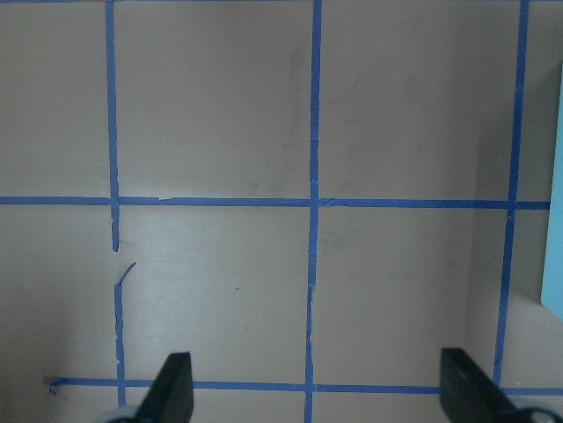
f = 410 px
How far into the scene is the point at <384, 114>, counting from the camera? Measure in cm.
The distance from the camera to the point at <384, 114> is 48.6 cm.

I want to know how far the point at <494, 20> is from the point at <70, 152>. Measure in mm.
From the point at <494, 20> to the point at <70, 152> it is 527 mm.

